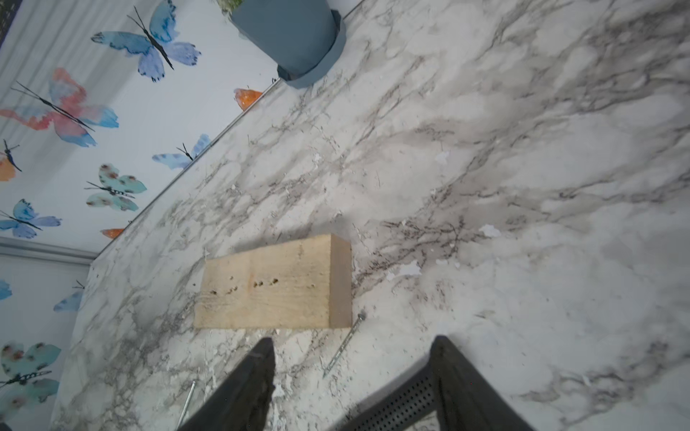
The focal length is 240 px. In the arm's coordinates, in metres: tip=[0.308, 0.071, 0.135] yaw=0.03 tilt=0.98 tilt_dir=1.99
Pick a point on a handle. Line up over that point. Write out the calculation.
Handle: pixel (399, 404)
Where the gripper would land: (425, 340)
Error right in the image ≈ -0.021 m
Error up in the image ≈ -0.041 m
Image right, in the arm's axes = (cos(yaw), sin(yaw)) = (cos(0.03), sin(0.03)) = (1.000, 0.030)
Image up, in the arm's axes = (-sin(yaw), cos(yaw)) = (-0.030, 1.000)
Move = error right × image right + error up × image up = -0.021 × (1.000, 0.030) + (-0.041) × (-0.030, 1.000) = (-0.020, -0.042) m
Target = tip + move = (0.308, 0.071) + (-0.020, -0.042) = (0.288, 0.029) m
Distance to move = √((-0.020)² + (-0.042)²) = 0.047 m
Lined up before moving (within 0.02 m)? 0.047 ≥ 0.02, so no
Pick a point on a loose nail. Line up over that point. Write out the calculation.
Loose nail: pixel (344, 346)
Where the gripper would land: (425, 340)
Error right in the image ≈ -0.075 m
Error up in the image ≈ -0.007 m
Image right, in the arm's axes = (cos(yaw), sin(yaw)) = (cos(0.03), sin(0.03)) = (1.000, 0.030)
Image up, in the arm's axes = (-sin(yaw), cos(yaw)) = (-0.030, 1.000)
Move = error right × image right + error up × image up = -0.075 × (1.000, 0.030) + (-0.007) × (-0.030, 1.000) = (-0.075, -0.009) m
Target = tip + move = (0.308, 0.071) + (-0.075, -0.009) = (0.233, 0.062) m
Distance to move = √((-0.075)² + (-0.009)²) = 0.076 m
Lined up before moving (within 0.02 m)? 0.076 ≥ 0.02, so no
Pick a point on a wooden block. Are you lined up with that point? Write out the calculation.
Wooden block: pixel (273, 287)
Where the gripper would land: (425, 340)
Error right in the image ≈ -0.138 m
Error up in the image ≈ 0.042 m
Image right, in the arm's axes = (cos(yaw), sin(yaw)) = (cos(0.03), sin(0.03)) = (1.000, 0.030)
Image up, in the arm's axes = (-sin(yaw), cos(yaw)) = (-0.030, 1.000)
Move = error right × image right + error up × image up = -0.138 × (1.000, 0.030) + 0.042 × (-0.030, 1.000) = (-0.139, 0.038) m
Target = tip + move = (0.308, 0.071) + (-0.139, 0.038) = (0.169, 0.109) m
Distance to move = √((-0.139)² + 0.038²) = 0.144 m
Lined up (within 0.02 m)? 0.144 ≥ 0.02, so no
